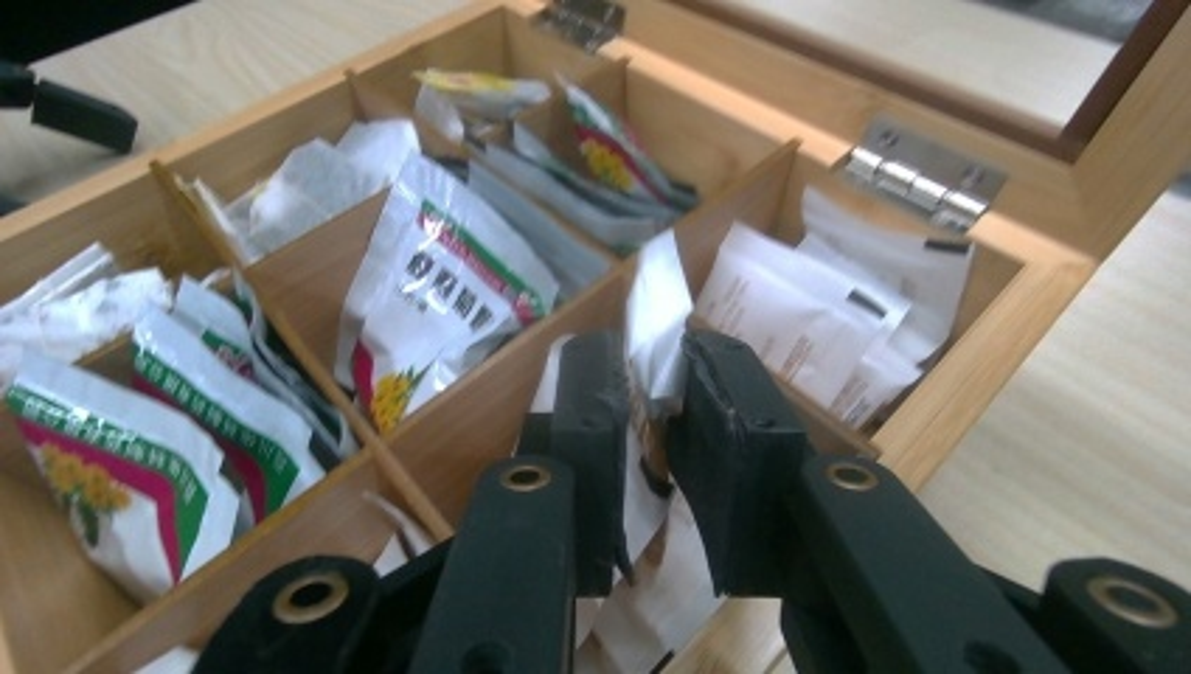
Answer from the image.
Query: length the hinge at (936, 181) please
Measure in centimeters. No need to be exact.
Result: 4 cm
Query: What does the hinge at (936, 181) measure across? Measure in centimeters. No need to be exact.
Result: 2 cm
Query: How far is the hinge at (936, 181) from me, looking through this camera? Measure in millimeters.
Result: 161 mm
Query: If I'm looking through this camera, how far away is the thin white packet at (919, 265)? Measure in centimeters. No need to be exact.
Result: 16 cm
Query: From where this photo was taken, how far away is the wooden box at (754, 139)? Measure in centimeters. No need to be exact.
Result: 18 cm
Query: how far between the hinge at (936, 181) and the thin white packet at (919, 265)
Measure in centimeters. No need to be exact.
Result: 2 cm
